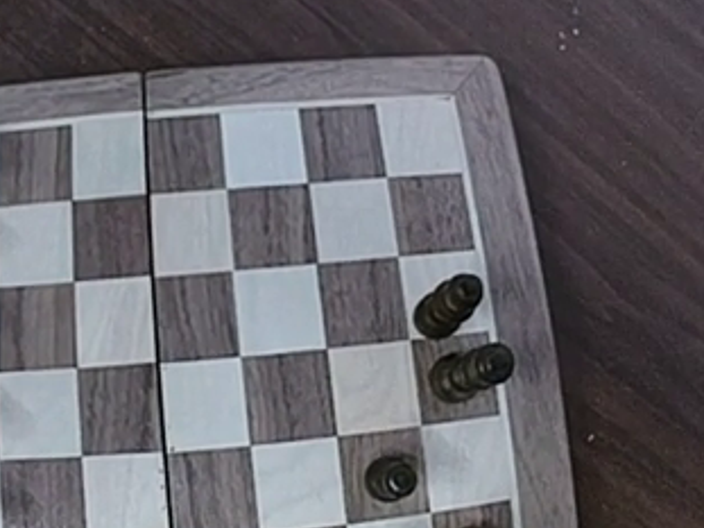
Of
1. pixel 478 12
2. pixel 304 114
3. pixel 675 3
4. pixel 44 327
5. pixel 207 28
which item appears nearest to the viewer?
pixel 44 327

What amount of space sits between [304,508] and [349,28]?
0.203 metres

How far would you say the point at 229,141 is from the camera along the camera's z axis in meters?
0.280

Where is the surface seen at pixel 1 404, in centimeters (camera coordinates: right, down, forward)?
(-12.0, 4.9, 24.2)

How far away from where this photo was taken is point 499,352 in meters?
0.228

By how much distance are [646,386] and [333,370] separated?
139 mm

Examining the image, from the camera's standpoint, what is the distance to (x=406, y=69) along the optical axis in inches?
11.83

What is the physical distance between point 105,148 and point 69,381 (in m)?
0.087

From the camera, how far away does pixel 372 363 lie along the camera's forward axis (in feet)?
0.877

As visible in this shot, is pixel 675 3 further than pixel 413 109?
Yes

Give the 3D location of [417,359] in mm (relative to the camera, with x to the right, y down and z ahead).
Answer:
(23, 33, 270)

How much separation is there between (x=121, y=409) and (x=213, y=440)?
33 millimetres

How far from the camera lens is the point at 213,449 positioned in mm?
250

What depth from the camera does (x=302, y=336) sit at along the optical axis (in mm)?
266

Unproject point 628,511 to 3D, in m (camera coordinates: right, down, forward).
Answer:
(0.115, 0.101, 0.293)

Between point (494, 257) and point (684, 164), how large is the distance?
12.6cm

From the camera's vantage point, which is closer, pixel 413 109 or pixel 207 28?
pixel 413 109

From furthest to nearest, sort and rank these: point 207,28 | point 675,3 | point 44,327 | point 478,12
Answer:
point 675,3, point 478,12, point 207,28, point 44,327

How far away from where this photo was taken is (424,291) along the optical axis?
277 millimetres

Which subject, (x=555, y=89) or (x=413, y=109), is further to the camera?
(x=555, y=89)

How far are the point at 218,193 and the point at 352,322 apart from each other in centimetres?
6.7

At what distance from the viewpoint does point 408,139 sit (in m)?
0.292

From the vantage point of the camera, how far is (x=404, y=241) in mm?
281
